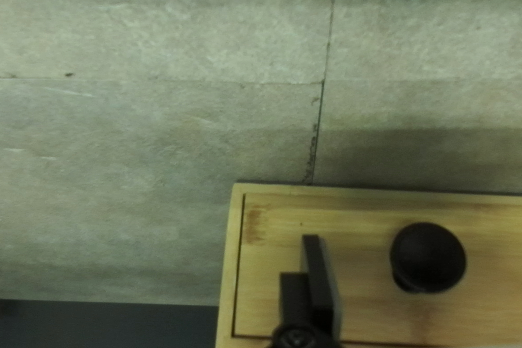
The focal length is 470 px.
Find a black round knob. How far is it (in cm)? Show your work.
Location: (427, 250)
Edges: (390, 257), (465, 257)
Apparent size = 465 - 390 = 75 px
True size ~ 3.0 cm
Depth = focal length * true size / apparent size = 470 * 3.0 / 75 = 18.8 cm
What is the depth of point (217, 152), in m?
0.215
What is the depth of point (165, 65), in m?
0.167
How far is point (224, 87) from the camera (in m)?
0.176
